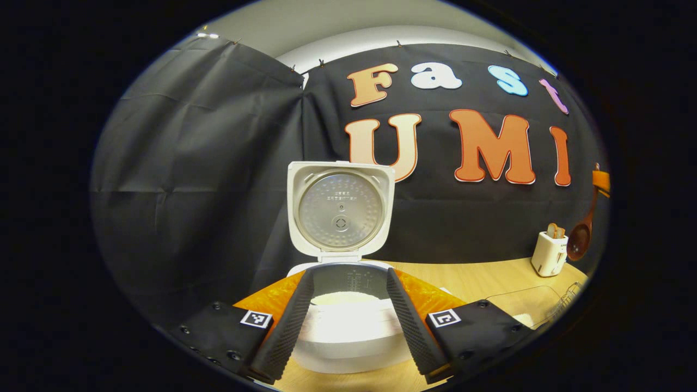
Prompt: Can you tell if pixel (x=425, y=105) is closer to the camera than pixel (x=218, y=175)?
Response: no

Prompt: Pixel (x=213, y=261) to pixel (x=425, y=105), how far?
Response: 113.2 cm

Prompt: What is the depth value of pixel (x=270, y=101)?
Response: 78.2 cm

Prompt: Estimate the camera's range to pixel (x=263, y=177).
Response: 72.3 cm

